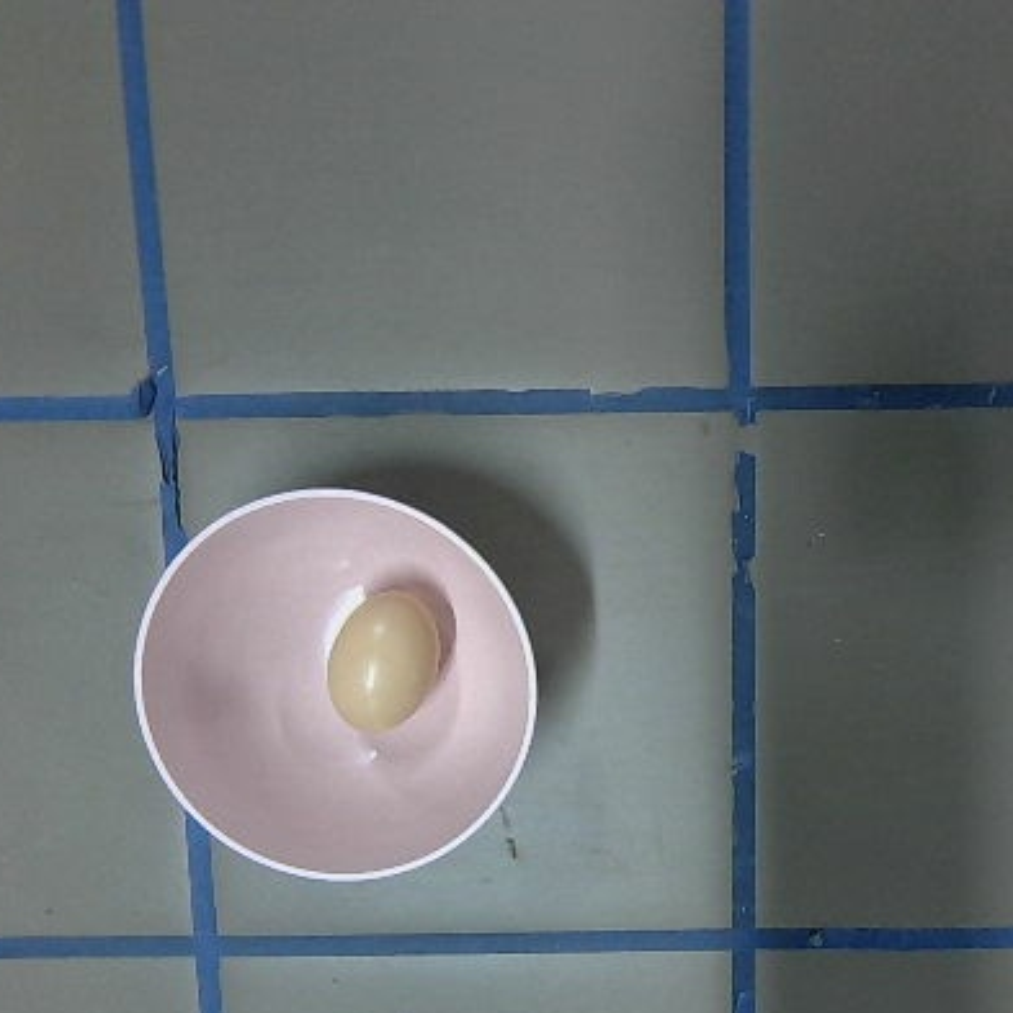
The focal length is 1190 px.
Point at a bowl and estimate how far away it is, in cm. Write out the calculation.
Position in the image: (328, 800)
Opposite edges: (135, 685), (534, 685)
Size in the image = 534 − 135 = 399 px
Physical size ≈ 15.1 cm
Distance = focal length × physical size ÷ size in the image = 1190 × 15.1 ÷ 399 = 45.0 cm
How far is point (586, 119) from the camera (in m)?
0.471
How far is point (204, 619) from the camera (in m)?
0.474
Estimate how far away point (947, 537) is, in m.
0.499
